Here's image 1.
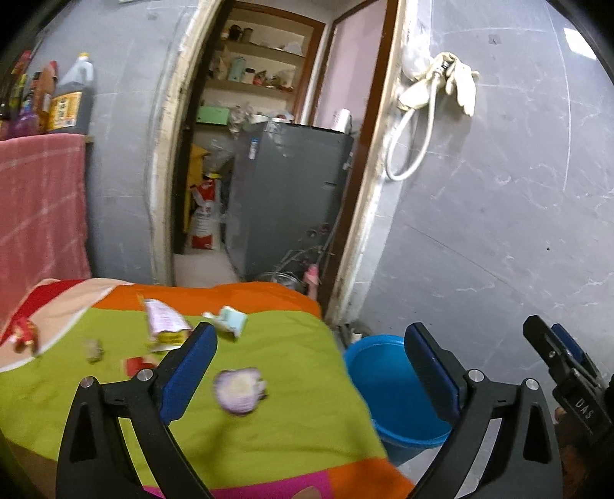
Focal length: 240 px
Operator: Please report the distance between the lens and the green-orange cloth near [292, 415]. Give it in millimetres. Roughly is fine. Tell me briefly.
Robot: The green-orange cloth near [292, 415] sits 171 millimeters from the camera.
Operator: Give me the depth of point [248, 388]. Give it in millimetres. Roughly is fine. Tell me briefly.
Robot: The z-distance from the camera to point [248, 388] is 182 millimeters.
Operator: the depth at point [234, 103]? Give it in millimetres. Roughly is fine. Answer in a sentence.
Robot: The estimated depth of point [234, 103] from the camera is 1509 millimeters.
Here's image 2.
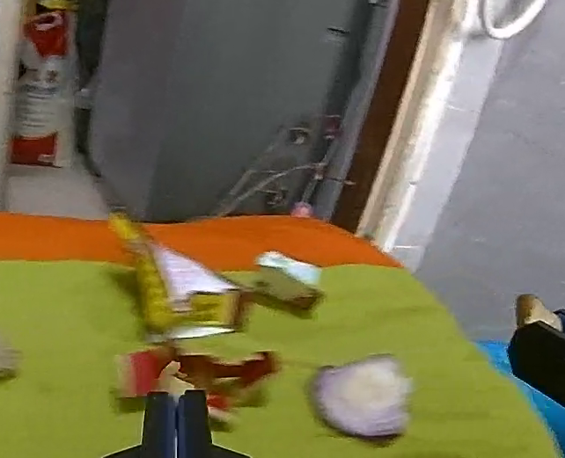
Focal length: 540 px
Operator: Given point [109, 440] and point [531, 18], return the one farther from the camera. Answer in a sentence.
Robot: From the camera's viewpoint, the farther of point [109, 440] and point [531, 18] is point [531, 18].
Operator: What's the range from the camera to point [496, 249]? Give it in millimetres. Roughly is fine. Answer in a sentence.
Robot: Seen from the camera, point [496, 249] lies at a depth of 950 millimeters.
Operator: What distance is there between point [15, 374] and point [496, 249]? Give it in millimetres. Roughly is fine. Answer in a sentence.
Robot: A straight line from point [15, 374] to point [496, 249] would be 904 millimeters long.
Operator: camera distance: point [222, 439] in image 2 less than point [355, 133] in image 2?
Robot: yes
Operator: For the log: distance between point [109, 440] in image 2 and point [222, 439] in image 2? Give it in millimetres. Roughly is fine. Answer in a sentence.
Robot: The straight-line distance between point [109, 440] in image 2 and point [222, 439] in image 2 is 48 millimeters.
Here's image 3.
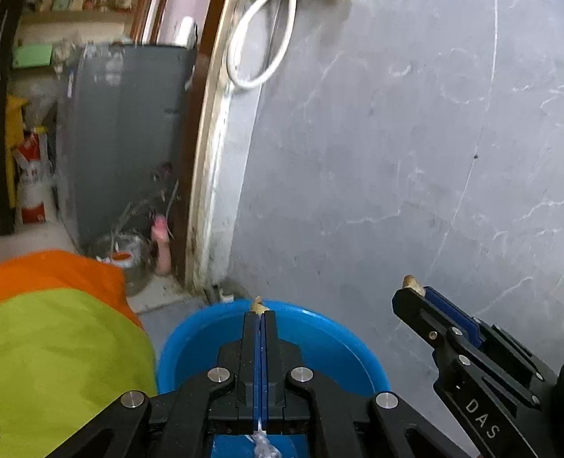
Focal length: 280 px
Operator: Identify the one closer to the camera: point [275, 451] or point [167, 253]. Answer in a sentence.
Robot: Between point [275, 451] and point [167, 253], the one more in the foreground is point [275, 451].
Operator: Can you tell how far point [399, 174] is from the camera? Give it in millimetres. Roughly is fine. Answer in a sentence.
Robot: In this image, the depth of point [399, 174] is roughly 524 millimeters.
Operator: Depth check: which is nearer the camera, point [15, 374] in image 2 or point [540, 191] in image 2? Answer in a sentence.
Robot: Comparing point [15, 374] in image 2 and point [540, 191] in image 2, the smaller distance from the camera belongs to point [15, 374] in image 2.
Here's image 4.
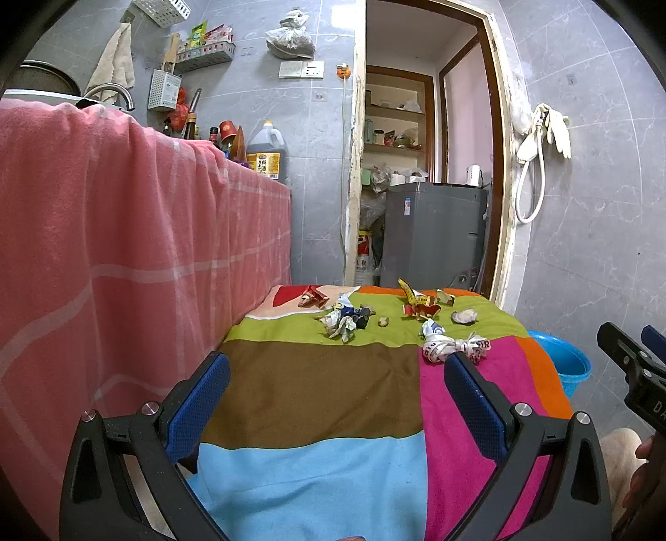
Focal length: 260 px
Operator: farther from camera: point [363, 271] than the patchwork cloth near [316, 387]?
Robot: yes
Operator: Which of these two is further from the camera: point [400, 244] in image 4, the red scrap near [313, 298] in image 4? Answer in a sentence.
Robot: Comparing the red scrap near [313, 298] in image 4 and point [400, 244] in image 4, the more distant object is point [400, 244] in image 4.
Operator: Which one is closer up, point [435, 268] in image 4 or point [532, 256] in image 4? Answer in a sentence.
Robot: Comparing how far point [435, 268] in image 4 and point [532, 256] in image 4 are from the camera, the nearer is point [532, 256] in image 4.
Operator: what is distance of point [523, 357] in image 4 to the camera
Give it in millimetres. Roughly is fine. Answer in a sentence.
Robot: Point [523, 357] in image 4 lies at roughly 271 millimeters from the camera.
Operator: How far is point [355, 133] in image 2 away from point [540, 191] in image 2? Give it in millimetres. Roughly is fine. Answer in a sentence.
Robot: The distance separating point [355, 133] in image 2 and point [540, 191] in image 2 is roughly 393 millimeters.
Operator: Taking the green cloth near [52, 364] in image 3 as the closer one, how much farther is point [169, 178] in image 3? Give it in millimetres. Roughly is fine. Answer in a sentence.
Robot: Compared with the green cloth near [52, 364] in image 3, point [169, 178] in image 3 is farther from the lens by 885 millimeters.
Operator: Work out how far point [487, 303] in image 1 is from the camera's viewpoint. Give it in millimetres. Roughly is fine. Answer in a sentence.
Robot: The estimated depth of point [487, 303] in image 1 from the camera is 524 millimeters.
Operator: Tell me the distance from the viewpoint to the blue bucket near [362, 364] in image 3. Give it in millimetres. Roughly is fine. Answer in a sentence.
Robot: The camera is separated from the blue bucket near [362, 364] in image 3 by 321 millimeters.
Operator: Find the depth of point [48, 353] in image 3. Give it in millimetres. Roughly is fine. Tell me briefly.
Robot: The scene depth at point [48, 353] in image 3 is 116 millimeters.
